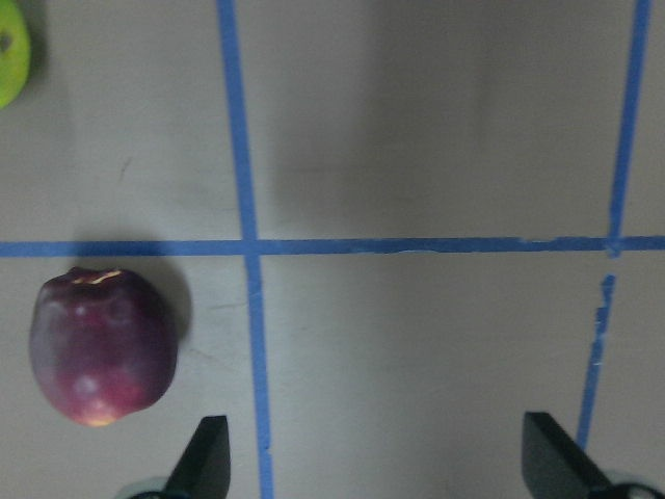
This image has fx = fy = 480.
finger alignment to the apple at (102, 332) (centimeters; use signs: + is right and down) = -14, +0
forward reach from the fingertips to the apple at (102, 332) (centimeters) = 9
